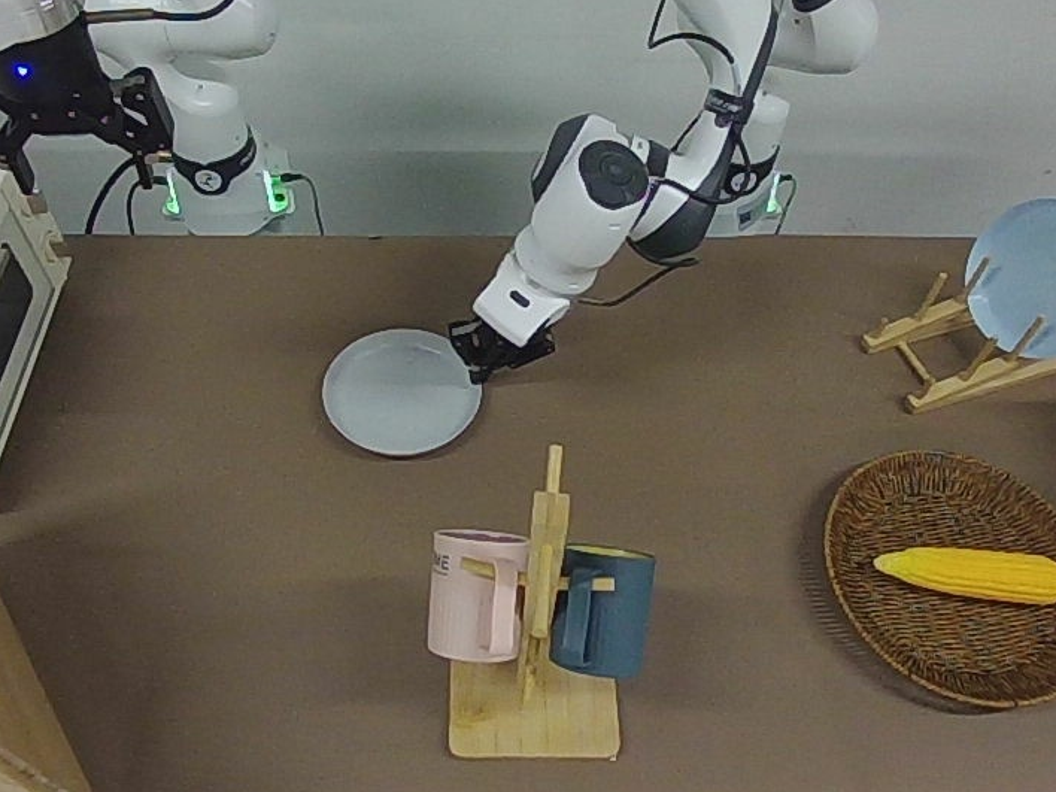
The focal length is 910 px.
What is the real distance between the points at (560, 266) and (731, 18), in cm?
27.3
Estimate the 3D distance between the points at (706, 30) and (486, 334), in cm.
37.2
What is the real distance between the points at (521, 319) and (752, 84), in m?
0.313
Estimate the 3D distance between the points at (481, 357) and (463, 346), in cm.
3.6
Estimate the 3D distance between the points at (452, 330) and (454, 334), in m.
0.007
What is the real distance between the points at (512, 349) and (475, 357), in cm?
4.9
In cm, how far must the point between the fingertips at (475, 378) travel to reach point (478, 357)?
5.5
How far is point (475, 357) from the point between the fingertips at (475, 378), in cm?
5.8
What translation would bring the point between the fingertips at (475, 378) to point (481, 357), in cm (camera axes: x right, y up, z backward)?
0.8, 2.2, 5.8
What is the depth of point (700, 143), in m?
0.899
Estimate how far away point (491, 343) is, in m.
1.010
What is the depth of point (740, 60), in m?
0.858
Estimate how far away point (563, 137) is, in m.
0.883
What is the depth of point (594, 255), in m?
0.849
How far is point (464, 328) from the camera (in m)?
1.001
